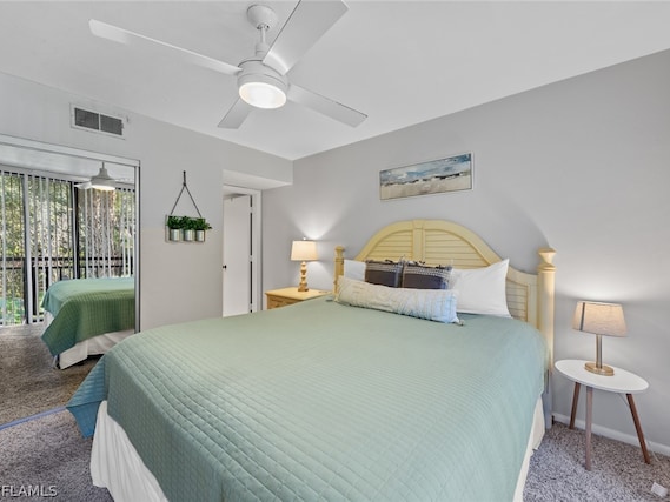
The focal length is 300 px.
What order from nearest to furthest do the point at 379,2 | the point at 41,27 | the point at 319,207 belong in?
the point at 379,2, the point at 41,27, the point at 319,207

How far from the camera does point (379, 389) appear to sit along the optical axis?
1045 millimetres

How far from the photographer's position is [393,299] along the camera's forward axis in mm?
2151

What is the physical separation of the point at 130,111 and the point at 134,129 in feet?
0.50

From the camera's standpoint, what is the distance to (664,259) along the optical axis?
1.68 m

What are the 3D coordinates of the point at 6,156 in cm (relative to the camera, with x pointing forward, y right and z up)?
(222, -224, 65)

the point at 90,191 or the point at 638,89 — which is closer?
the point at 638,89

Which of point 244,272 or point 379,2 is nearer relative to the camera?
point 379,2

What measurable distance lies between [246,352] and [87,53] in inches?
80.9

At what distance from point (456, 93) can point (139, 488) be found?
2.89m

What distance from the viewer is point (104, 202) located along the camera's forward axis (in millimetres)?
2655

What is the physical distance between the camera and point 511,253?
2274mm

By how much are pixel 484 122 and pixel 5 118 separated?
136 inches

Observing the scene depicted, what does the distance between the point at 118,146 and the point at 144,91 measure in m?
0.62

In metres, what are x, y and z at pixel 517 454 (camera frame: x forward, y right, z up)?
(1.07, 0.67, -0.74)

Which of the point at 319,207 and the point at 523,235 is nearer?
the point at 523,235

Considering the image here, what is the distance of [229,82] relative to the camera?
7.15 ft

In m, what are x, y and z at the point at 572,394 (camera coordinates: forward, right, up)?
(2.02, 1.65, -1.00)

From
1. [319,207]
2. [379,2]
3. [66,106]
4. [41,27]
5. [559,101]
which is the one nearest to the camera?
[379,2]

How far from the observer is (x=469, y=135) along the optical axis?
2486 millimetres

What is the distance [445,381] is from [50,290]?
2885mm

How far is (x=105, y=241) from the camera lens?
104 inches

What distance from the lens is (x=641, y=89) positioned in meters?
1.76
